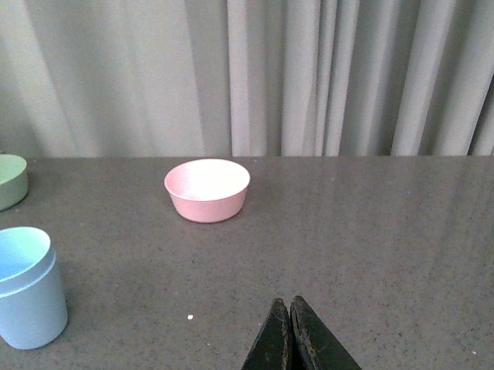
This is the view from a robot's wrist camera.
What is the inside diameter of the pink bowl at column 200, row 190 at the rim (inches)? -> 4.5
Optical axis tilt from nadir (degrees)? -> 61
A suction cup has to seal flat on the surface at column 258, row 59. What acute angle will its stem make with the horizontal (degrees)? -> 3
